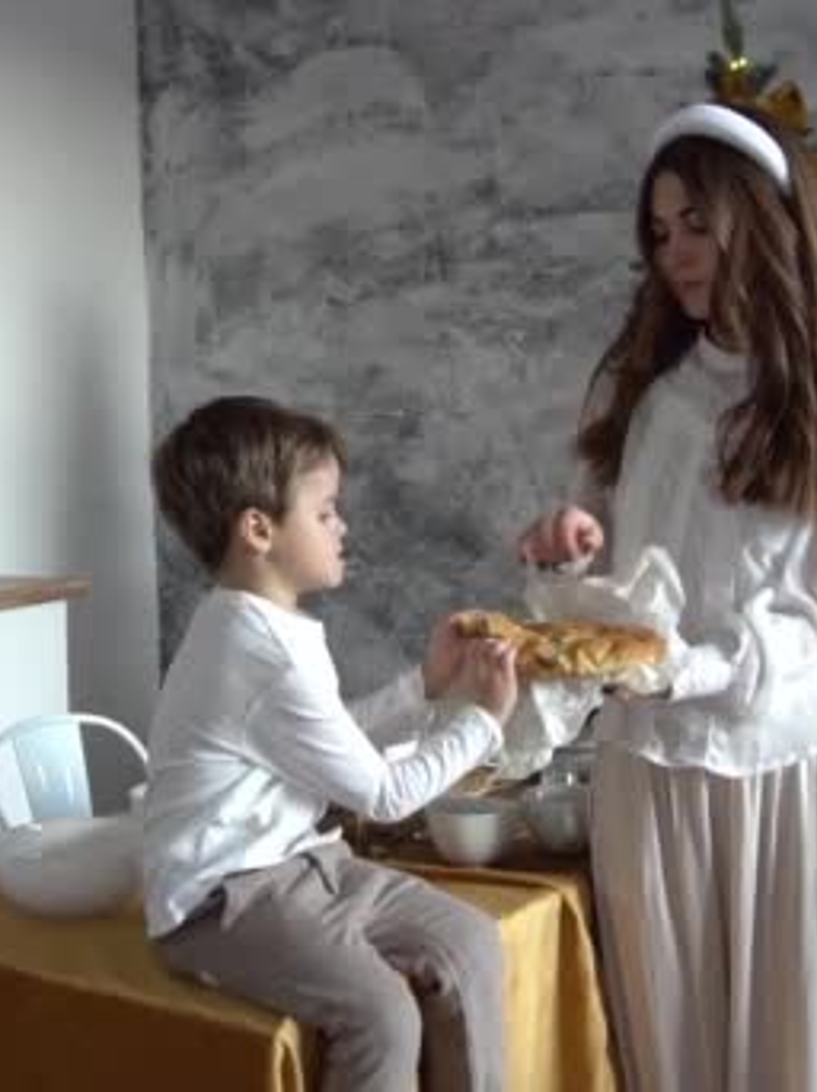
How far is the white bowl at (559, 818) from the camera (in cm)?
180.3
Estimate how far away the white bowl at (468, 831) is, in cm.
177.7
